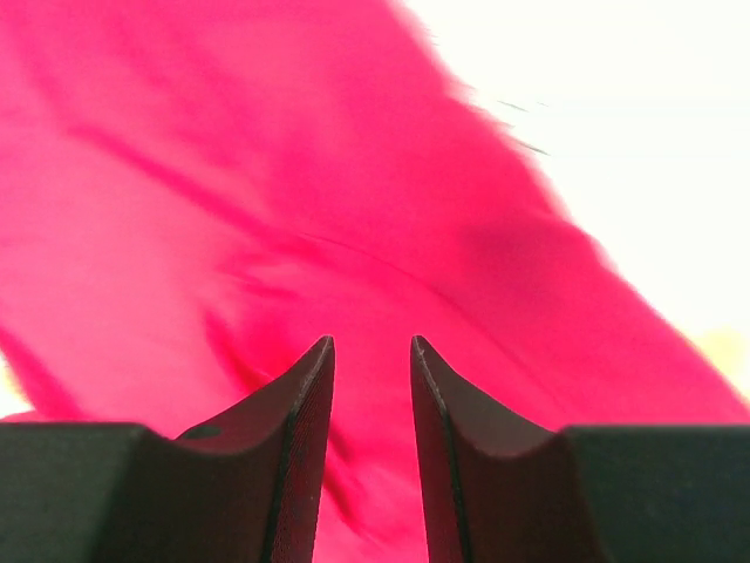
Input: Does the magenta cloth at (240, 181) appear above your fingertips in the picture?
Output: Yes
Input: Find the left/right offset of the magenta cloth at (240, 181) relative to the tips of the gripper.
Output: Left 2.6 inches
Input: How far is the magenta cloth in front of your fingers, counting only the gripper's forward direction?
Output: Approximately 4.2 inches
